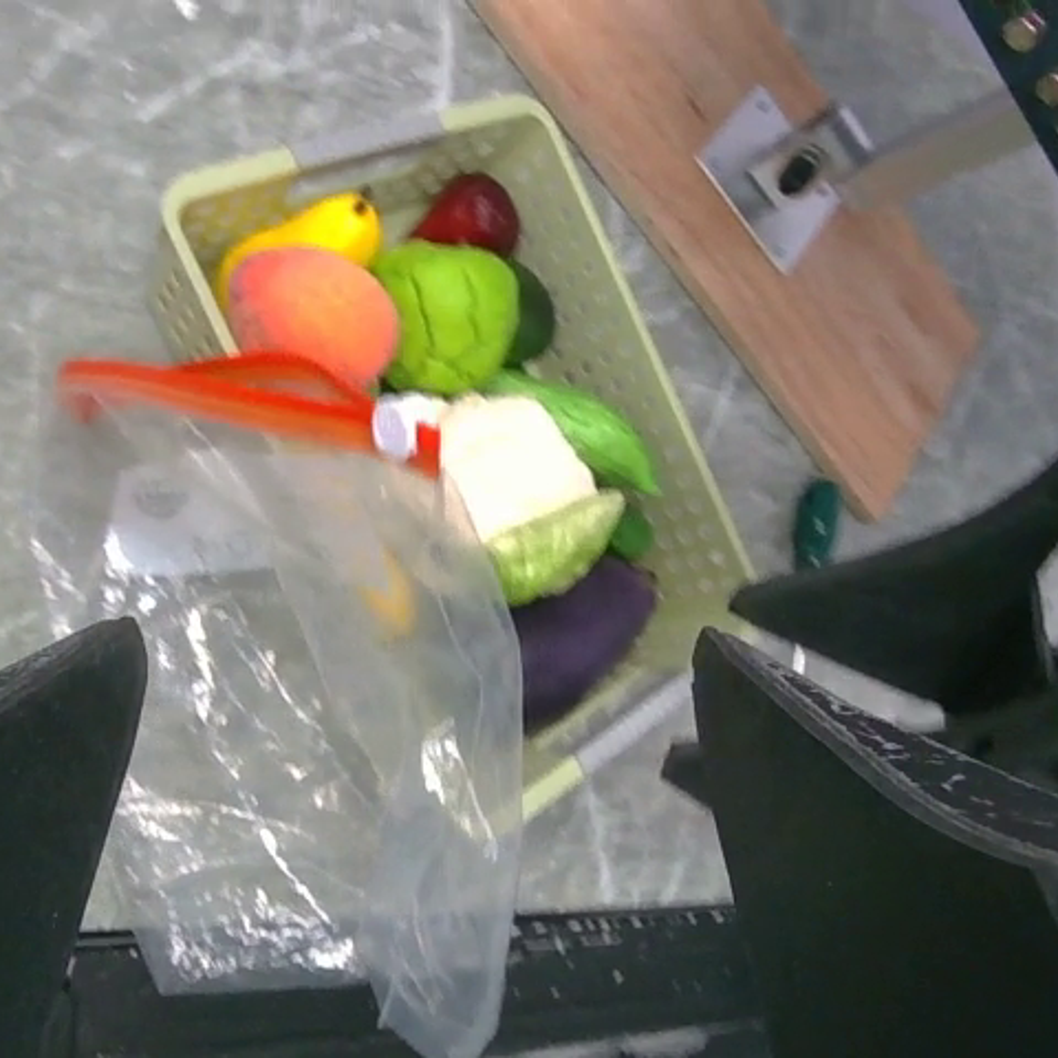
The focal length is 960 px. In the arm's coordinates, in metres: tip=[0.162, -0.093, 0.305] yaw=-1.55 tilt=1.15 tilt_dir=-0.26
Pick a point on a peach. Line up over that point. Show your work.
Peach: at (314, 314)
Spot straight below the gripper: (69, 685)
Gap right in the picture ≈ 0.053 m
Gap up in the picture ≈ 0.133 m
Picture right, in the arm's axes = (cos(yaw), sin(yaw)) = (cos(-1.55), sin(-1.55)) = (0.021, -1.000)
Picture up, in the arm's axes = (-sin(yaw), cos(yaw)) = (1.000, 0.021)
Move = gap right × picture right + gap up × picture up = 0.053 × (0.021, -1.000) + 0.133 × (1.000, 0.021) = (0.134, -0.050) m
New position = tip + move = (0.162, -0.093) + (0.134, -0.050) = (0.296, -0.143) m
Distance to move = √(0.134² + (-0.050)²) = 0.143 m
Lined up already (within 0.02 m)? 0.143 ≥ 0.02, so no
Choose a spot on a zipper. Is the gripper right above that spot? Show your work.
Zipper: at (230, 393)
Spot straight below the gripper: (69, 685)
Gap right in the picture ≈ 0.007 m
Gap up in the picture ≈ 0.079 m
Picture right, in the arm's axes = (cos(yaw), sin(yaw)) = (cos(-1.55), sin(-1.55)) = (0.021, -1.000)
Picture up, in the arm's axes = (-sin(yaw), cos(yaw)) = (1.000, 0.021)
Move = gap right × picture right + gap up × picture up = 0.007 × (0.021, -1.000) + 0.079 × (1.000, 0.021) = (0.079, -0.005) m
New position = tip + move = (0.162, -0.093) + (0.079, -0.005) = (0.241, -0.098) m
Distance to move = √(0.079² + (-0.005)²) = 0.079 m
Lined up (within 0.02 m)? 0.079 ≥ 0.02, so no
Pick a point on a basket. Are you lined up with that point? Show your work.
Basket: at (671, 444)
Spot straight below the gripper: (69, 685)
Gap right in the picture ≈ 0.267 m
Gap up in the picture ≈ 0.128 m
Picture right, in the arm's axes = (cos(yaw), sin(yaw)) = (cos(-1.55), sin(-1.55)) = (0.021, -1.000)
Picture up, in the arm's axes = (-sin(yaw), cos(yaw)) = (1.000, 0.021)
Move = gap right × picture right + gap up × picture up = 0.267 × (0.021, -1.000) + 0.128 × (1.000, 0.021) = (0.134, -0.264) m
New position = tip + move = (0.162, -0.093) + (0.134, -0.264) = (0.296, -0.357) m
Distance to move = √(0.134² + (-0.264)²) = 0.296 m
Lined up (within 0.02 m)? 0.296 ≥ 0.02, so no
